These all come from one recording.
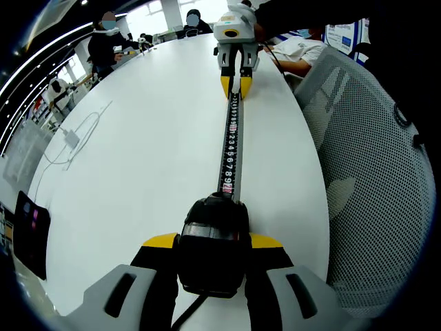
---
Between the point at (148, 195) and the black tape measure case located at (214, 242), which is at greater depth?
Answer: The point at (148, 195), it's more distant.
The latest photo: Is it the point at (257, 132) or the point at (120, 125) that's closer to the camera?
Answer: The point at (257, 132) is the nearer one.
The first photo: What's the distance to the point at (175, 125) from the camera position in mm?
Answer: About 263 millimetres from the camera.
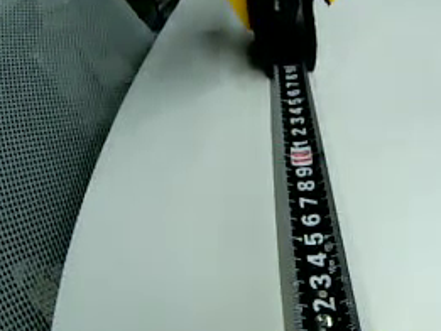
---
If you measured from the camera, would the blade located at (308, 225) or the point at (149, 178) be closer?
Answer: The nearer one is the blade located at (308, 225).
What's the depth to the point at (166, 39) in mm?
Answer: It's 364 millimetres away.
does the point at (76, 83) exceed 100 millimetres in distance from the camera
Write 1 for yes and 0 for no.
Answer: 1
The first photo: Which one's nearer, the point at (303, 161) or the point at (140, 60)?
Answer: I'd say the point at (303, 161).
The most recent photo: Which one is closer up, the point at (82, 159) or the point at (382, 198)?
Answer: The point at (382, 198) is closer to the camera.
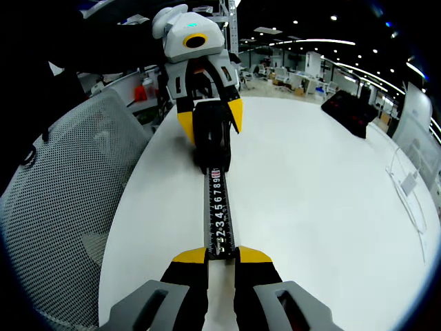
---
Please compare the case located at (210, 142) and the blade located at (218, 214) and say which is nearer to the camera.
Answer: The blade, it seems.
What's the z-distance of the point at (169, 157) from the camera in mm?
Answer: Around 235 millimetres.
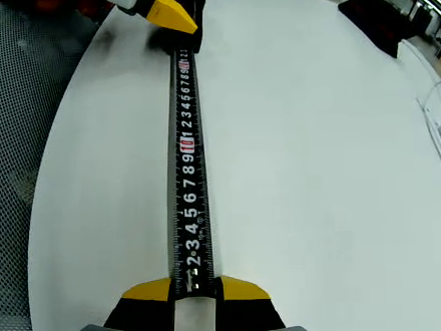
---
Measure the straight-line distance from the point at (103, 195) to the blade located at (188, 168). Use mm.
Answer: roughly 70 millimetres
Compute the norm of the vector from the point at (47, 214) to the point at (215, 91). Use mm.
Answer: 186 millimetres
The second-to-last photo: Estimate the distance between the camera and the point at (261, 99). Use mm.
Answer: It's 473 millimetres away.
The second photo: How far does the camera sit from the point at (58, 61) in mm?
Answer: Estimated at 281 millimetres.
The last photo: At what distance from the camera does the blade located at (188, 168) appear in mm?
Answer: It's about 133 millimetres away.
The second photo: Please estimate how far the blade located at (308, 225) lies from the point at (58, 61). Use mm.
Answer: About 252 millimetres.
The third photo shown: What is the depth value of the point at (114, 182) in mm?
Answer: 198 millimetres from the camera.
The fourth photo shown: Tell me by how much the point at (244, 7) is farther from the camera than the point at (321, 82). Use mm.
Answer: Something like 81 millimetres.
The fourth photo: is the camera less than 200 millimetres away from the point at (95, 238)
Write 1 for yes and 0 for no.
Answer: 1
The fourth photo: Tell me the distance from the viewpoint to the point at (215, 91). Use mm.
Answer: Looks like 194 millimetres.
